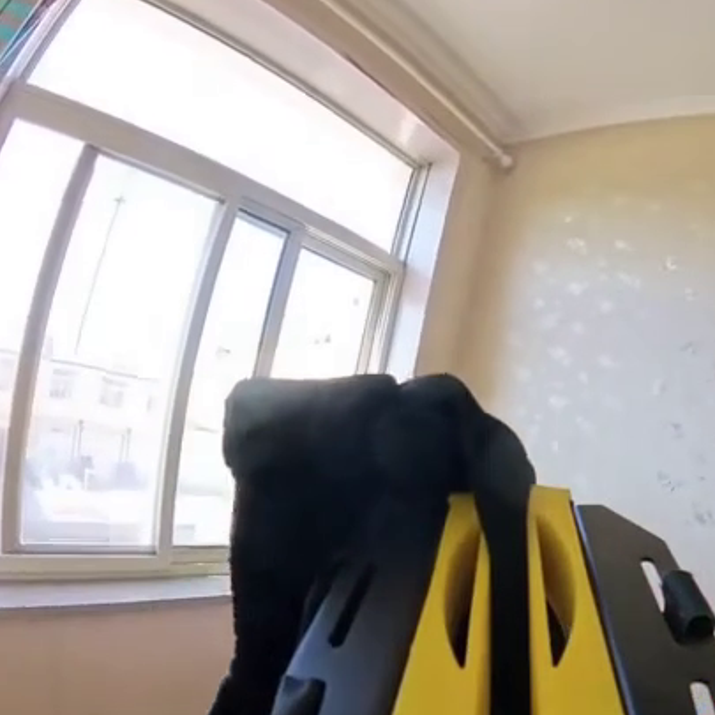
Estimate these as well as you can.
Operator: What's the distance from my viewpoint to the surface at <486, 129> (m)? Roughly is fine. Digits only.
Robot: 2.4
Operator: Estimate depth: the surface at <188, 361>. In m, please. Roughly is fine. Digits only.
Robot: 1.8
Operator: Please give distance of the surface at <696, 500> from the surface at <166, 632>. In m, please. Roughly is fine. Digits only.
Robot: 1.8
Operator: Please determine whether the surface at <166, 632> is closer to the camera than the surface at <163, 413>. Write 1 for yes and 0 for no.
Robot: 1
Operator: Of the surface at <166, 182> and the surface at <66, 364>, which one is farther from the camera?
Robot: surface at <166, 182>
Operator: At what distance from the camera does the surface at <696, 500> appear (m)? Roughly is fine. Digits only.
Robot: 1.3
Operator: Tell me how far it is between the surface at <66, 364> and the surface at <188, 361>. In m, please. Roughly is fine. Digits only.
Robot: 0.4
